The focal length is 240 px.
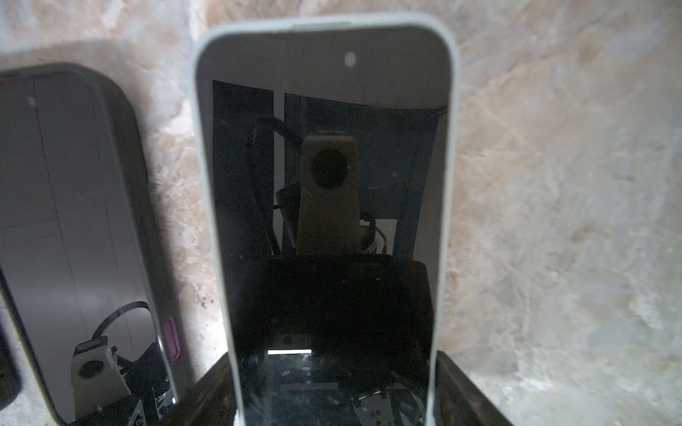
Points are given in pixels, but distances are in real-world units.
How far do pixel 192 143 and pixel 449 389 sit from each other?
4.57 inches

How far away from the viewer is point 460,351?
0.303ft

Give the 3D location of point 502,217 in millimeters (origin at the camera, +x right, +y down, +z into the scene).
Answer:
(58, -4, 80)

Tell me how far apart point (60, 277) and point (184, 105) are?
0.267 feet

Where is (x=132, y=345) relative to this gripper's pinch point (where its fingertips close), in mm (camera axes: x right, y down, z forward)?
(-80, -6, 4)

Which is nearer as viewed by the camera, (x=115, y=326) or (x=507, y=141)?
(x=507, y=141)

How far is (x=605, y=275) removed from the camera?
8.0cm

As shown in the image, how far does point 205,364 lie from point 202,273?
0.137ft

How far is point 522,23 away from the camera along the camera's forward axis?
0.224 ft

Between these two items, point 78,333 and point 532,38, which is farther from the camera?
point 78,333

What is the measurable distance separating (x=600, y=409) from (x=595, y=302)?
4.2 centimetres

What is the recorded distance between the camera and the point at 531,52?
0.228 ft

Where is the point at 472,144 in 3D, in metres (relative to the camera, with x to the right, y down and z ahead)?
(0.046, -0.026, 0.076)

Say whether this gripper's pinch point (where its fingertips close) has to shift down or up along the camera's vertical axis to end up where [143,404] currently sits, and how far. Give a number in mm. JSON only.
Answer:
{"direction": "down", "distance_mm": 21}

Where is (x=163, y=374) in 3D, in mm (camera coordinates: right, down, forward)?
(-69, 56, 100)

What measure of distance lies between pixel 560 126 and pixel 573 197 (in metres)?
0.021

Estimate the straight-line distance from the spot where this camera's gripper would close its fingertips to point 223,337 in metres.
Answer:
0.046

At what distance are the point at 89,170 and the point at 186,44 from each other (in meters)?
0.052

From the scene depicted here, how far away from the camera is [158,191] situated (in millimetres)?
92

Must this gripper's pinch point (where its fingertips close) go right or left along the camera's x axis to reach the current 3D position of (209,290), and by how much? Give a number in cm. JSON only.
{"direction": "left", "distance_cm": 4.8}

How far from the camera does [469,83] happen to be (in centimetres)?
7.3

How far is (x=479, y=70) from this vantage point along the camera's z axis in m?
0.072

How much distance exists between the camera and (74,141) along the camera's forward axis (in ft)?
0.261

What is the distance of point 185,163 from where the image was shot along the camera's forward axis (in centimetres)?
8.8
